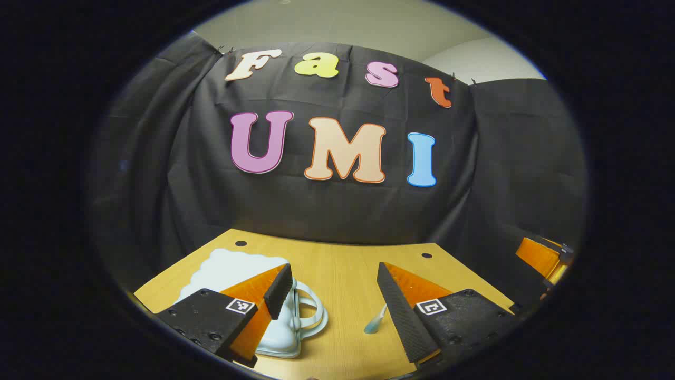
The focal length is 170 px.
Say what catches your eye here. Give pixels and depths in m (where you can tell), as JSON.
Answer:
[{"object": "wooden tabletop", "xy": [343, 264], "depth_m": 0.558}, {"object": "cloud-shaped suitcase", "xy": [232, 269]}]

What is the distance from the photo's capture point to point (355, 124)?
62.3cm

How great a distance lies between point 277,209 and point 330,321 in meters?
0.525

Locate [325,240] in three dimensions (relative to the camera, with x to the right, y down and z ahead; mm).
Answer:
(-52, 237, 719)

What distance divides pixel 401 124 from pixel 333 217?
543 mm

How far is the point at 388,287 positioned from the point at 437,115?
34.41 inches

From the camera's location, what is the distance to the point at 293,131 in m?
0.605

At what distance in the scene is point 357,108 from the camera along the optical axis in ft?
2.014

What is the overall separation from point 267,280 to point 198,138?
0.833m

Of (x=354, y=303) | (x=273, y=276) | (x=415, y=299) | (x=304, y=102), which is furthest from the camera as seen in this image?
(x=304, y=102)

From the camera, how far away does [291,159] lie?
62.6cm

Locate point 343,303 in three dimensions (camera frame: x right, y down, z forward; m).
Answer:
(0.016, 0.321, 0.348)

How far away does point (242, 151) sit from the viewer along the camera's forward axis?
1.956 ft

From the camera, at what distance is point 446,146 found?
0.667 m

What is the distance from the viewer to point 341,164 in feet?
2.111

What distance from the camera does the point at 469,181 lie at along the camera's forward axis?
70.1cm

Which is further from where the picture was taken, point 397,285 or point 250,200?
point 250,200

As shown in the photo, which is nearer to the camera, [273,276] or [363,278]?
[273,276]
